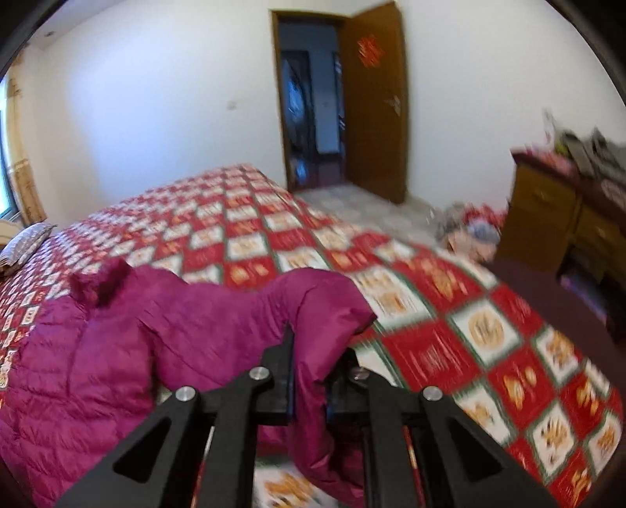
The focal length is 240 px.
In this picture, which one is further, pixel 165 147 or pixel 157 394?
pixel 165 147

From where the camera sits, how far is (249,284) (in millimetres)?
389

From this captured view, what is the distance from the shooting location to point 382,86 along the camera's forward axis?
1559 millimetres

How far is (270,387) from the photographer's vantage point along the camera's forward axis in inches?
2.93

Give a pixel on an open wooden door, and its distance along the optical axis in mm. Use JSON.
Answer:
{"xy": [371, 98], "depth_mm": 1761}

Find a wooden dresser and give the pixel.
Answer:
[556,218]

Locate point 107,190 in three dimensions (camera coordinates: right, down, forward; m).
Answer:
(-1.867, -0.717, 1.600)

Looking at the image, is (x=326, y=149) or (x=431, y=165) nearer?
(x=431, y=165)

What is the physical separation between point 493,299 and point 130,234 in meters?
0.95

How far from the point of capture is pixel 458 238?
43.78 inches

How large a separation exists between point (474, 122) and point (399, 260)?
1483 mm

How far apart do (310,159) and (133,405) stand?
4154 millimetres

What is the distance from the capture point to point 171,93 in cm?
142.7

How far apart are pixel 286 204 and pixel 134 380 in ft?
1.89

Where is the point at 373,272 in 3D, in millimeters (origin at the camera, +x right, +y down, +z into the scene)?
(111, 10, 380)

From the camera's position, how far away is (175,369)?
0.724 feet

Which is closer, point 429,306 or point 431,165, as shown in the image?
point 429,306

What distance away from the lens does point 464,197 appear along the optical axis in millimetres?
1416

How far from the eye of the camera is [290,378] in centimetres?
7.9
